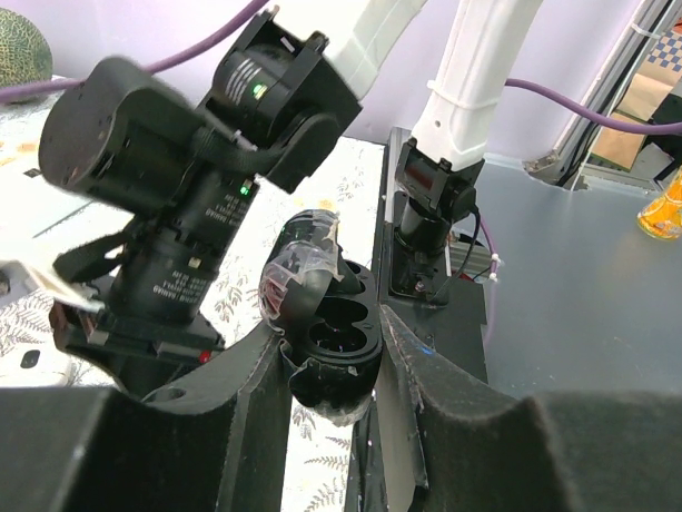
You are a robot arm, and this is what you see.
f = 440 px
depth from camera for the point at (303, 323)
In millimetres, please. About 104 millimetres from the camera.
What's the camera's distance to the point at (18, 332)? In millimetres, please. 388 millimetres.
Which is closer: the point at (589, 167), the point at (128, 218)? The point at (128, 218) sits closer.
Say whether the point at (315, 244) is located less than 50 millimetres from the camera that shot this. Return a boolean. false
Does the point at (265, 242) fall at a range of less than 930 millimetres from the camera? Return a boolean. true
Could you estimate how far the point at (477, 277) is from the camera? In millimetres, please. The camera is 545 millimetres from the point at (477, 277).
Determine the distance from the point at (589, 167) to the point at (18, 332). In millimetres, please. About 878 millimetres, straight-line.
